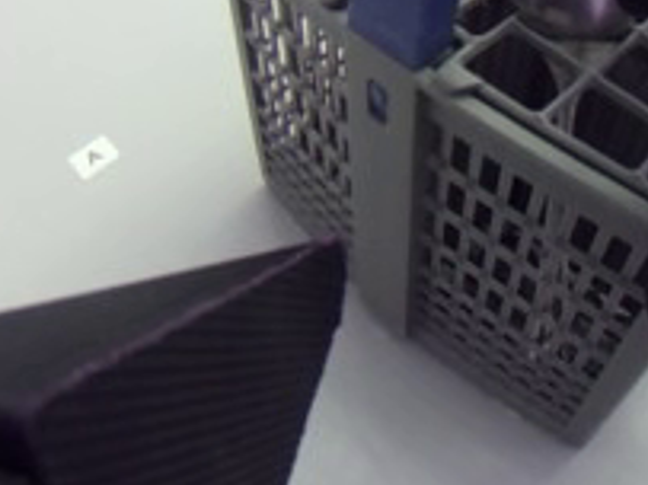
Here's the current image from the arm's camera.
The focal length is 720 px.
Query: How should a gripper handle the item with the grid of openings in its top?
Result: Grip it firmly by a sturdy part and keep it upright so that nothing inside falls out.
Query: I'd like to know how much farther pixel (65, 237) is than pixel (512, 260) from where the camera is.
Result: 109 mm
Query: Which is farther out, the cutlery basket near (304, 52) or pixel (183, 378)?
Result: the cutlery basket near (304, 52)
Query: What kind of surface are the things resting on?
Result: They are resting on a plain, smooth, whitish surface.
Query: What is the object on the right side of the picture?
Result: It is a grey plastic cutlery basket with slotted sides and a blue part on top.
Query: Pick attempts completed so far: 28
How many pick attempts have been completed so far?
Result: 28 pick attempts
